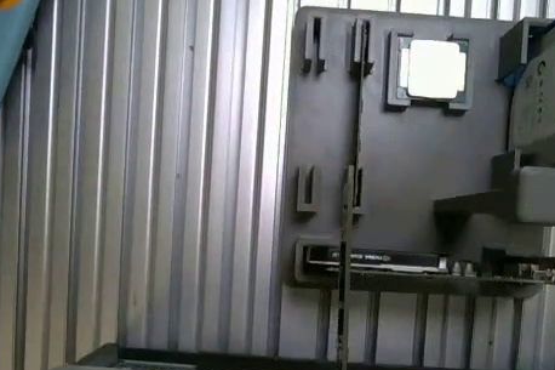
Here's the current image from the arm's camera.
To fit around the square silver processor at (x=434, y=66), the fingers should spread 2 inches.
